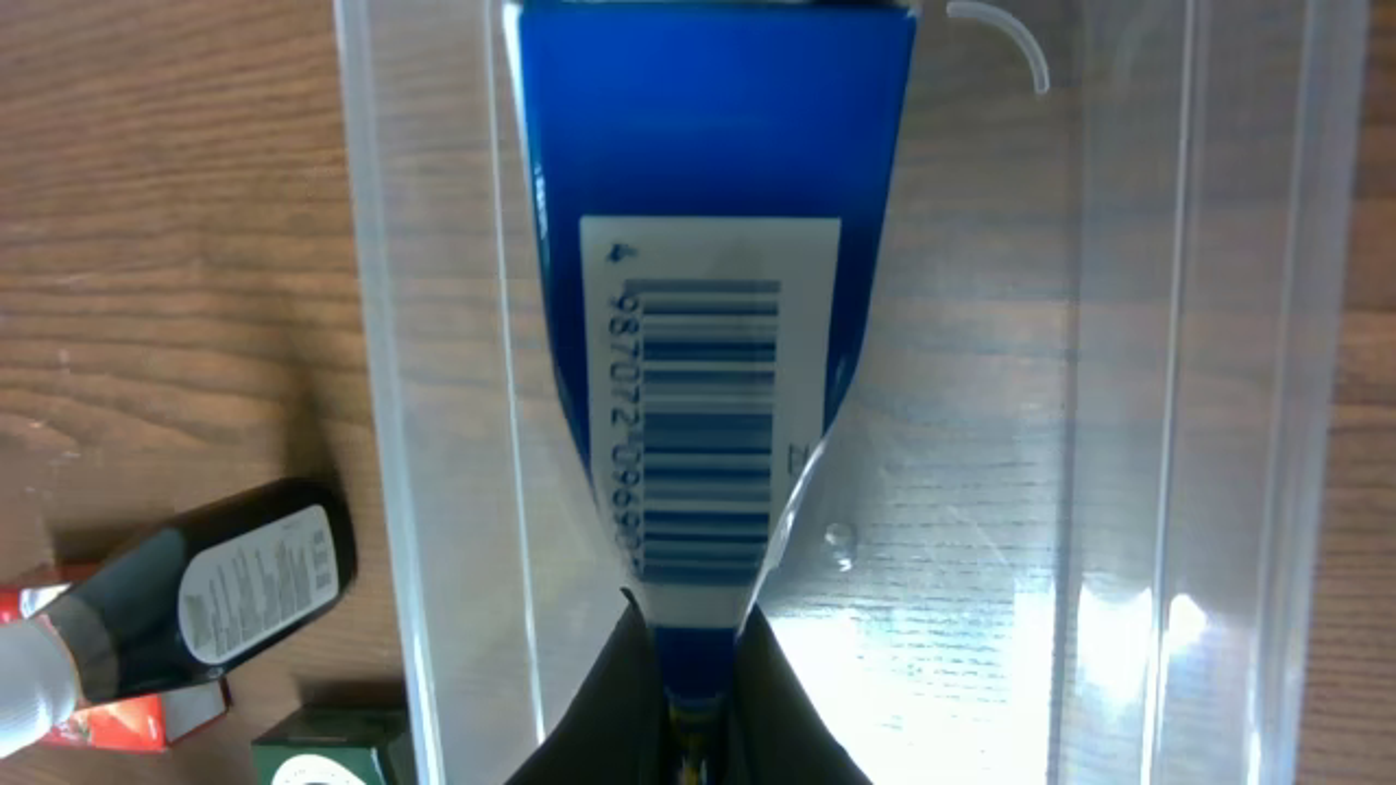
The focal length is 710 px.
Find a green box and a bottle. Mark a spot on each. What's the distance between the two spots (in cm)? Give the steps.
Green box: pixel (332, 744), depth ≈ 24.9 cm
Bottle: pixel (241, 574), depth ≈ 21.4 cm
Difference in the image plane ≈ 7.1 cm
Depth difference = 24.9 - 21.4 = 3.5 cm
Distance = sqrt(difference in the image plane^2 + depth difference^2) = sqrt(7.1^2 + 3.5^2) = 7.9 cm
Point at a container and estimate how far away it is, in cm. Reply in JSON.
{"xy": [1035, 598], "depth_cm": 18.7}
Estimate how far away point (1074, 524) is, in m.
0.181
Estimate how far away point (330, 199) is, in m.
0.235
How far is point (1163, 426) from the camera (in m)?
0.171
